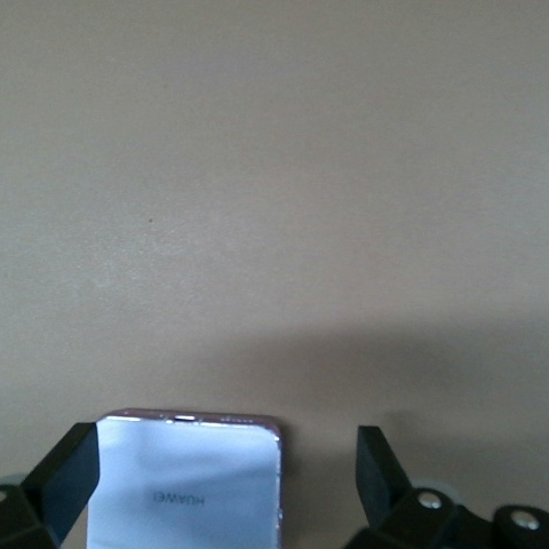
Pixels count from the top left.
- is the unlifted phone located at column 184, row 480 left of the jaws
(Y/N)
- Y
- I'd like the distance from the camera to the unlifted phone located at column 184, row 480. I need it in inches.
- Depth: 6.6 inches.
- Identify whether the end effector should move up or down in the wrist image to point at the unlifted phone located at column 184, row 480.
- Head down to aim at the unlifted phone located at column 184, row 480.
